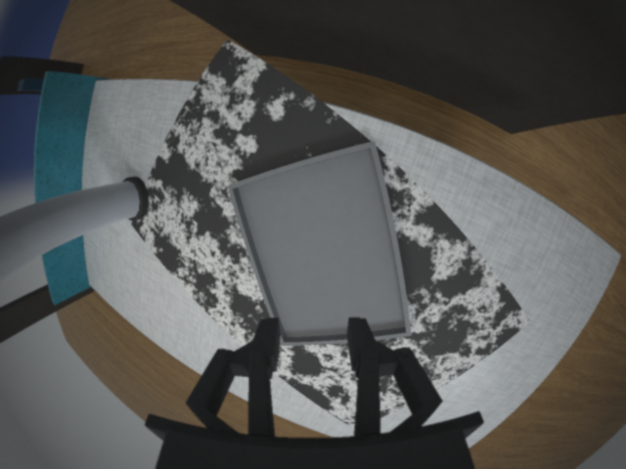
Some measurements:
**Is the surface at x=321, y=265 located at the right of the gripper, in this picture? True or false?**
true

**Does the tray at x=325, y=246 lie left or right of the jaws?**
right

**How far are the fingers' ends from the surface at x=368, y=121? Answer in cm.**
26.6

